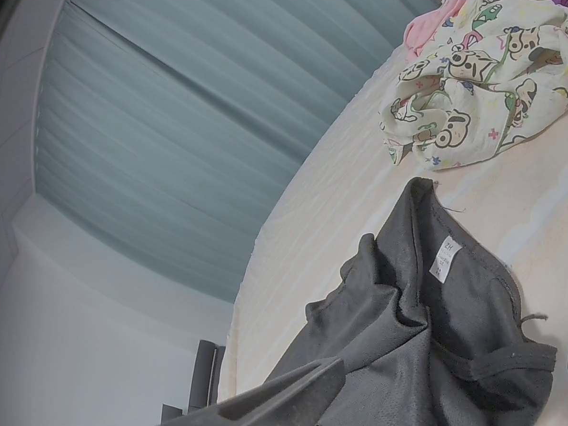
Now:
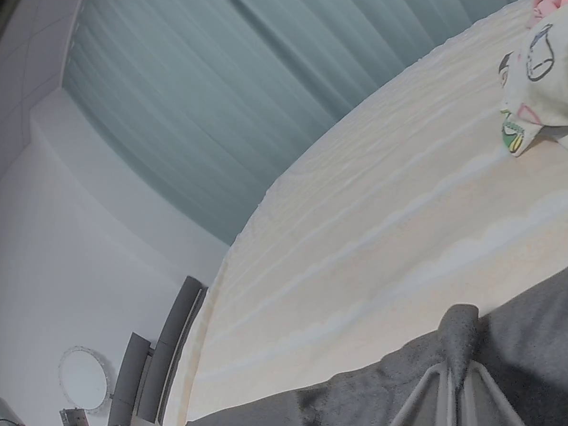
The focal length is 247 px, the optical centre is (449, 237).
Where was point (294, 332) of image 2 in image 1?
[305, 300]
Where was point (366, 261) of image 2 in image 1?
[336, 244]
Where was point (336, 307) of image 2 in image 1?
[325, 273]
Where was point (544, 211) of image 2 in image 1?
[402, 188]
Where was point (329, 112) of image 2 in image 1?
[292, 157]
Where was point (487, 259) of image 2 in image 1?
[382, 217]
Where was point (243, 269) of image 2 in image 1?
[257, 298]
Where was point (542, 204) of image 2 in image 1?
[402, 186]
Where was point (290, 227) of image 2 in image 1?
[287, 253]
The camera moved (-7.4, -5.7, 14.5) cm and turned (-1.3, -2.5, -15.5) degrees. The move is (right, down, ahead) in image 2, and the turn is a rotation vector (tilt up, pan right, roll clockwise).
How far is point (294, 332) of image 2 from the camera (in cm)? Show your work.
In image 1: (305, 300)
Lens distortion: too large to triangulate
Estimated depth ≈ 18.9 cm
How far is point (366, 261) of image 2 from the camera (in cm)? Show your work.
In image 1: (336, 244)
Lens distortion: too large to triangulate
Estimated depth ≈ 19.0 cm
